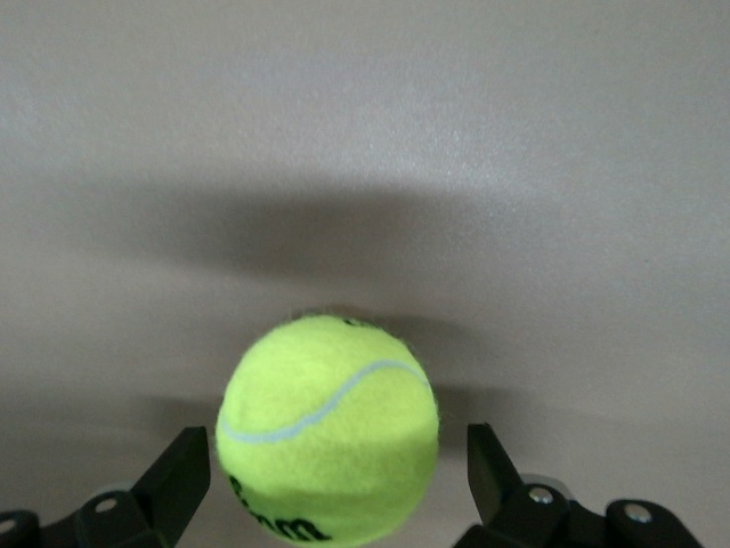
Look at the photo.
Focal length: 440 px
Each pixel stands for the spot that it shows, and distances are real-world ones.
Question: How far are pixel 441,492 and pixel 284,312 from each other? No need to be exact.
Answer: 9 cm.

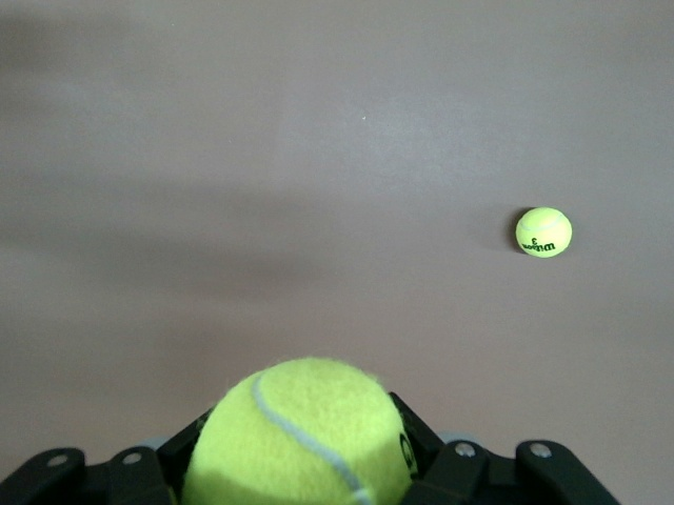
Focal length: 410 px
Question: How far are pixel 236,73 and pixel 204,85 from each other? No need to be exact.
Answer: 5 cm.

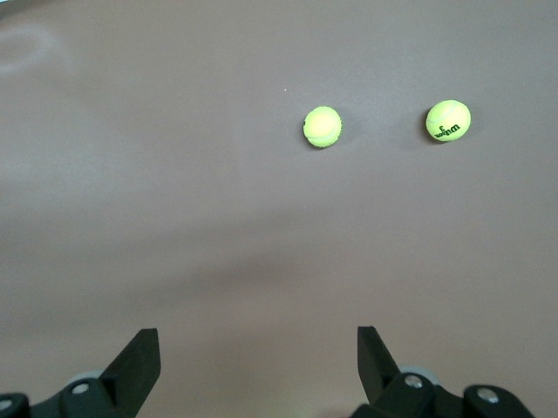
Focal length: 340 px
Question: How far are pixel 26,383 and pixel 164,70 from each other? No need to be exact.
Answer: 73 cm.

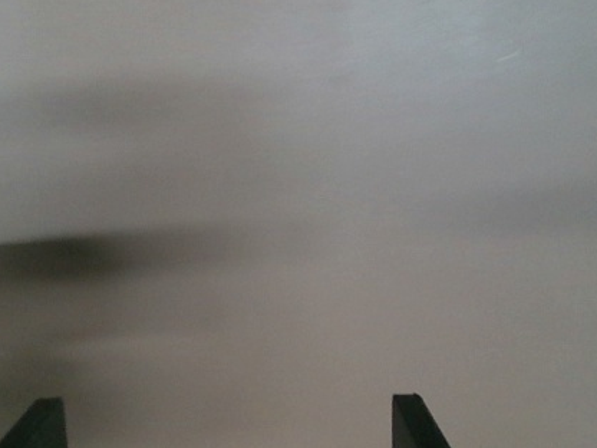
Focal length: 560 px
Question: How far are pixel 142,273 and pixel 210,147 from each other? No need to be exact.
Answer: 10 cm.

